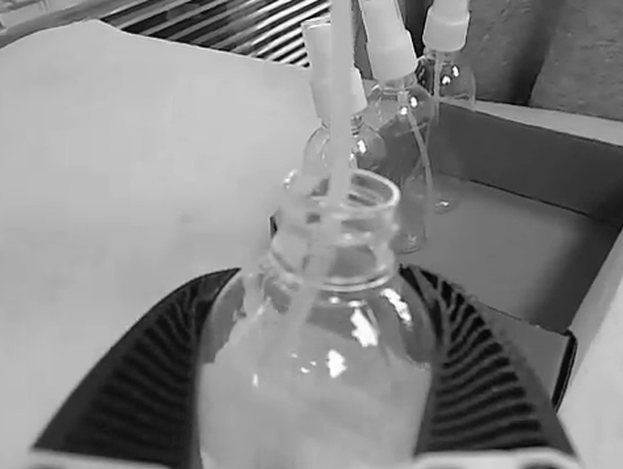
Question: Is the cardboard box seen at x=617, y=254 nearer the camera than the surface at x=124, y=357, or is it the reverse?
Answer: surface at x=124, y=357

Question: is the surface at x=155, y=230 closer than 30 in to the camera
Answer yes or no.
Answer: Yes

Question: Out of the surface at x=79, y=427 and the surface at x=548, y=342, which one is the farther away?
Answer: surface at x=548, y=342

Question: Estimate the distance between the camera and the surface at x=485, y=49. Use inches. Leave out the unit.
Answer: 19.2

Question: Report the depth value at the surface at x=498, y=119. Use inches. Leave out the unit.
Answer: 14.4

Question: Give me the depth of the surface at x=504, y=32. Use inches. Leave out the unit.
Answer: 18.5

